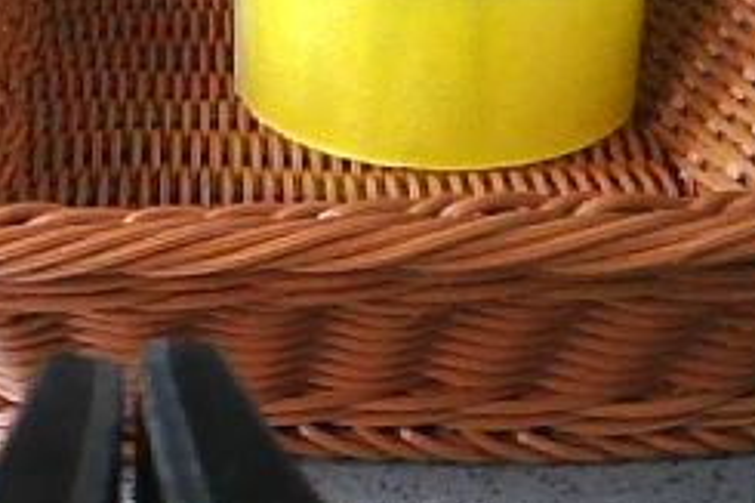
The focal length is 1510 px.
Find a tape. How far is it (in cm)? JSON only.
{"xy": [439, 13], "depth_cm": 36.2}
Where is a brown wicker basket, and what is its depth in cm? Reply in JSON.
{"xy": [7, 152], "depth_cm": 40.0}
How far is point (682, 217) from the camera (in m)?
0.248
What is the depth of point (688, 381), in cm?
28.2
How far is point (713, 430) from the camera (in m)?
0.291
